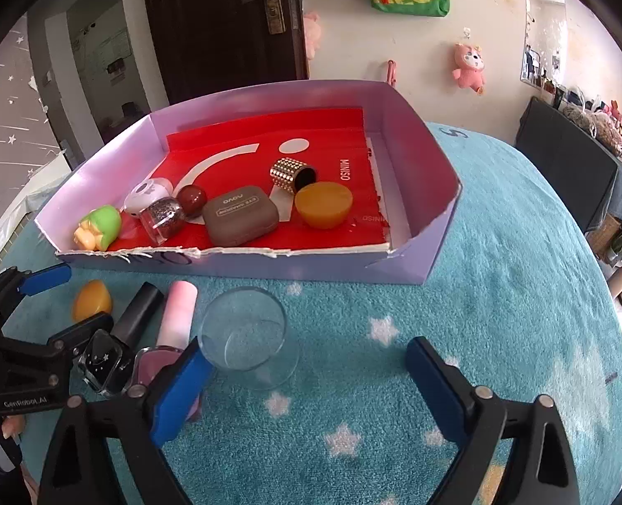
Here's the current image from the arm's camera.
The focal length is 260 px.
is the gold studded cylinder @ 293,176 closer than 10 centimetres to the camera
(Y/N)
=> N
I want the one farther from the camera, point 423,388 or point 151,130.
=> point 151,130
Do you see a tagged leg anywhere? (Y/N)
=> N
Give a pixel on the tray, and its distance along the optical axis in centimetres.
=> 411,267, 11.8 centimetres
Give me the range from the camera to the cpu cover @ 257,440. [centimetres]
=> cpu cover not found
